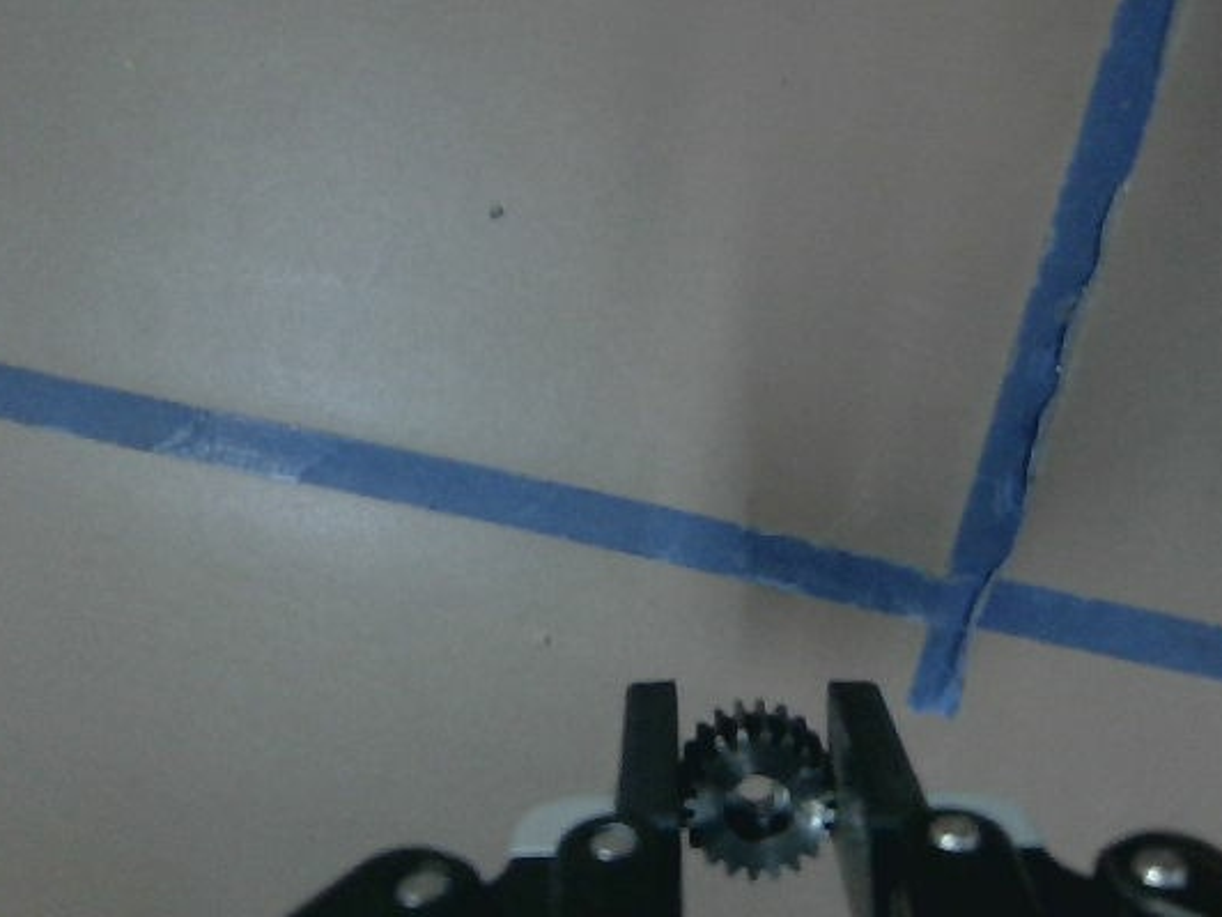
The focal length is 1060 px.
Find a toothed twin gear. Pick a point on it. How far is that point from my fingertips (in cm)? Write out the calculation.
Where the fingertips would meet: at (753, 757), depth ~ 16.0 cm
Toothed twin gear: at (756, 777), depth ~ 14.5 cm
Forward = object depth - fingertip depth = 14.5 - 16.0 = -1.5 cm
Right of the fingertips ~ -0.1 cm
Down from the fingertips ~ -0.3 cm
Straight-line distance = sqrt(forward**2 + right**2 + down**2) = sqrt((-1.5)**2 + (-0.1)**2 + (-0.3)**2) = 1.5 cm
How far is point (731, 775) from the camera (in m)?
0.143
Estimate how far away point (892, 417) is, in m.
0.179
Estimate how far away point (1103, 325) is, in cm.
17.4
